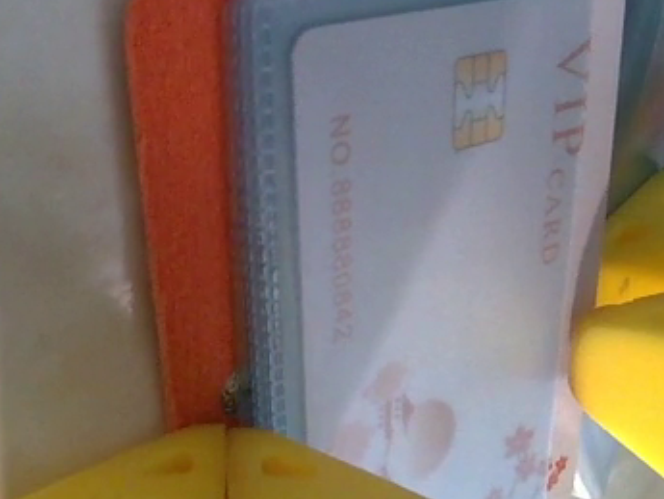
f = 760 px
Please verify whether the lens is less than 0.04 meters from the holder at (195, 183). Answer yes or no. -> No.
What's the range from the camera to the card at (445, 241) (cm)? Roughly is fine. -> Maybe 10 centimeters.
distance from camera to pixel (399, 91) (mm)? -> Around 86 millimeters.
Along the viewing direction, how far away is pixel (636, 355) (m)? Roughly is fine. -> It's roughly 0.11 meters from the lens.
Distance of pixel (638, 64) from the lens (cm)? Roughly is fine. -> That's 13 centimeters.
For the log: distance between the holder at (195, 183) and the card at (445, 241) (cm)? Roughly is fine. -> That's roughly 3 centimeters.
